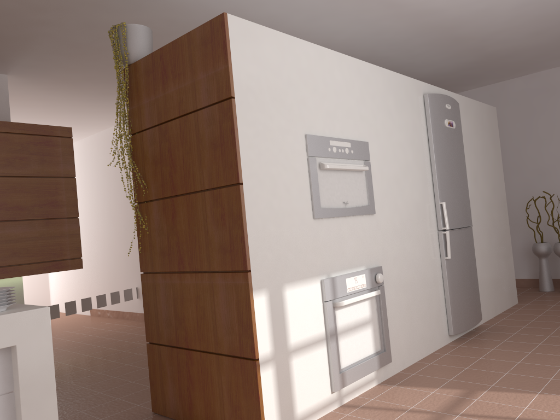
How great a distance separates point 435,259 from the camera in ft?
11.8

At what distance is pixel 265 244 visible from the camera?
230 centimetres

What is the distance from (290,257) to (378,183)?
986 mm

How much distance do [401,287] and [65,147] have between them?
292 centimetres

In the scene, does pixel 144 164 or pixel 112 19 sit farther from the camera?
pixel 112 19

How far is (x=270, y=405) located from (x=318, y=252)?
80cm

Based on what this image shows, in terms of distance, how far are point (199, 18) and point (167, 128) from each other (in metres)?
1.23

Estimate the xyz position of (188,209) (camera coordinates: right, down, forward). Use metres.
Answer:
(-0.46, 0.00, 2.47)

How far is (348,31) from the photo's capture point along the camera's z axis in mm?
3885

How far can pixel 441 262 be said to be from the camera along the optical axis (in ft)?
12.0

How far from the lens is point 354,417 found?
2.43 metres

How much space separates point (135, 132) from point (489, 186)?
3352 mm

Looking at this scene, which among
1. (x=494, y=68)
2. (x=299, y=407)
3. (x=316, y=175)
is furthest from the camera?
(x=494, y=68)

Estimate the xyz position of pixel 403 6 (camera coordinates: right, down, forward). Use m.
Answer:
(0.90, -1.48, 3.53)

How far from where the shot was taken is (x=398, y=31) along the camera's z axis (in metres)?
3.99

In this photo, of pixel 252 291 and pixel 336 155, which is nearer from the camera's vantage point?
pixel 252 291

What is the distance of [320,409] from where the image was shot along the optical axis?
2.48 metres

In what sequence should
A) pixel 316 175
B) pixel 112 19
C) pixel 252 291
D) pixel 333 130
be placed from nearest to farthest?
pixel 252 291, pixel 316 175, pixel 333 130, pixel 112 19

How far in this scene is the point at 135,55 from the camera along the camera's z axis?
2768 mm

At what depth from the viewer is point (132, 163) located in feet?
9.17

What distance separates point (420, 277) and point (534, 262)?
10.1 feet

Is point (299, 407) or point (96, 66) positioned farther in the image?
point (96, 66)

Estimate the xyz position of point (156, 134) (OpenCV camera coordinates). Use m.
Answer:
(-0.67, -0.41, 2.64)
